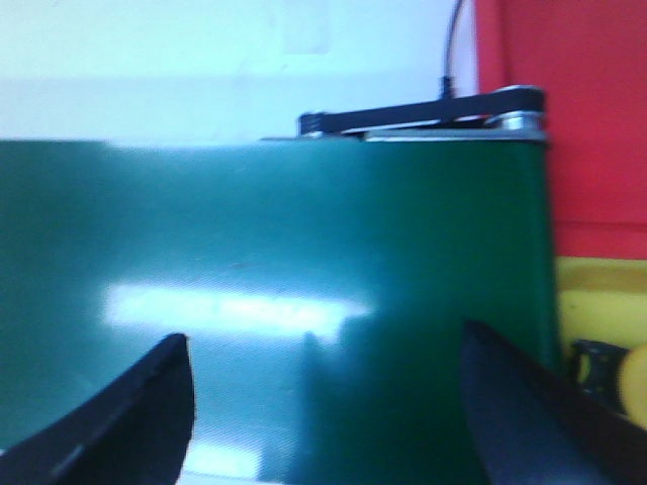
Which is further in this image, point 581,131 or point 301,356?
point 581,131

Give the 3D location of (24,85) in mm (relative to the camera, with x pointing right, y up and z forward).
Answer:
(-204, 100, 347)

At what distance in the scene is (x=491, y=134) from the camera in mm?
218

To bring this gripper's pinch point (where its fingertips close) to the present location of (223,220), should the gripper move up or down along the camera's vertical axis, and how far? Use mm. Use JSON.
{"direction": "up", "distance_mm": 36}

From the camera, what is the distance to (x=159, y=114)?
0.33 metres

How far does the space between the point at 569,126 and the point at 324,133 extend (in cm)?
14.4

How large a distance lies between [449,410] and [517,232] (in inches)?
3.03

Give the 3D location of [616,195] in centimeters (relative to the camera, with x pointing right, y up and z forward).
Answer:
(16.1, 1.9, 27.4)

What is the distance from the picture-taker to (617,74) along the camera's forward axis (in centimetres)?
28.9

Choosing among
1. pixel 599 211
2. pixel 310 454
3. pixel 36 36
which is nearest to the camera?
pixel 310 454

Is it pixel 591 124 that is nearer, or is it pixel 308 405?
pixel 308 405

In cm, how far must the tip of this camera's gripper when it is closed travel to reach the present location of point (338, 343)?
9.2

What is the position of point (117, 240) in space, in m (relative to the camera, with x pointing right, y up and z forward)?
(-0.093, -0.005, 0.229)

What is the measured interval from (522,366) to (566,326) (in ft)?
0.65

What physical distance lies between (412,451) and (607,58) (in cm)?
24.7

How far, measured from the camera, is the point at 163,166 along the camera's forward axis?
233mm

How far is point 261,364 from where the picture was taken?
0.21 m

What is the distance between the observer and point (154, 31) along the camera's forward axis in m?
0.34

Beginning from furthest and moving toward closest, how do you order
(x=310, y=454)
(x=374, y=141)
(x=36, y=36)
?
(x=36, y=36), (x=374, y=141), (x=310, y=454)

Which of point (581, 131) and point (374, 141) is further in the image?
point (581, 131)

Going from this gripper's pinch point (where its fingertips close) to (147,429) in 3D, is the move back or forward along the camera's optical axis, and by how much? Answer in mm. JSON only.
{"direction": "back", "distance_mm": 29}

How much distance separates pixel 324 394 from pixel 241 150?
0.374ft

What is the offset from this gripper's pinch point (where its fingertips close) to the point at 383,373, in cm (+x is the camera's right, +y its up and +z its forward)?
(2.3, -2.6, 8.6)

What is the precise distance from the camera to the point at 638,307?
260mm

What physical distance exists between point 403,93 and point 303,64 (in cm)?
6.8

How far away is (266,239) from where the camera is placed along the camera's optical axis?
0.22m

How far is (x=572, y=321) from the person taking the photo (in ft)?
0.86
